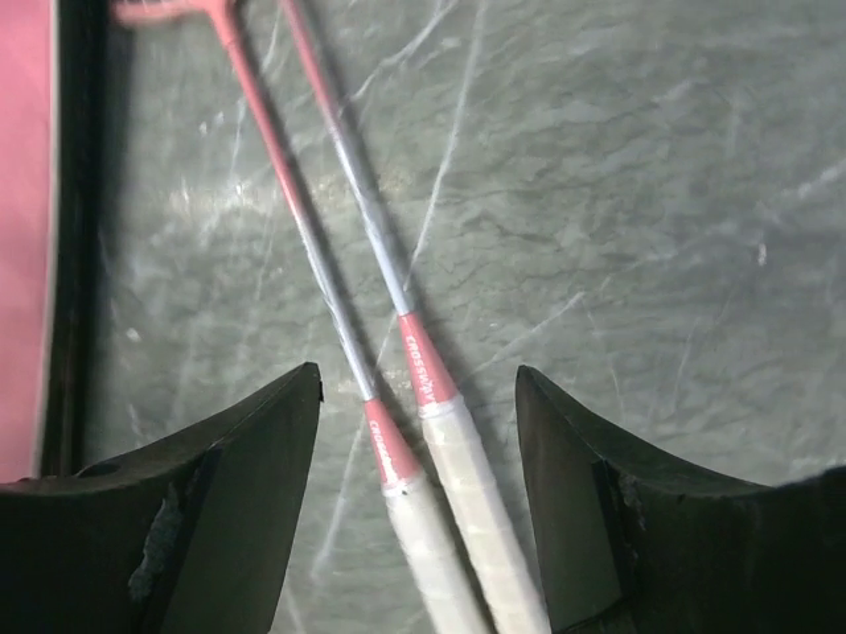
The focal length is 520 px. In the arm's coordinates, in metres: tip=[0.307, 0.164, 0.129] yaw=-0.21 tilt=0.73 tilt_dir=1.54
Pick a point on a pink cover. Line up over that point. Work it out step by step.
Pink cover: pixel (28, 33)
Spot straight below the gripper: (463, 314)
Error right in the image ≈ -0.215 m
Error up in the image ≈ 0.141 m
Image right, in the arm's axes = (cos(yaw), sin(yaw)) = (cos(-0.21), sin(-0.21)) = (0.978, -0.208)
Image up, in the arm's axes = (-sin(yaw), cos(yaw)) = (0.208, 0.978)
Move = error right × image right + error up × image up = -0.215 × (0.978, -0.208) + 0.141 × (0.208, 0.978) = (-0.181, 0.183) m
New position = tip + move = (0.307, 0.164) + (-0.181, 0.183) = (0.126, 0.347) m
Distance to move = √((-0.181)² + 0.183²) = 0.257 m
Lined up before moving (within 0.02 m)? 0.257 ≥ 0.02, so no
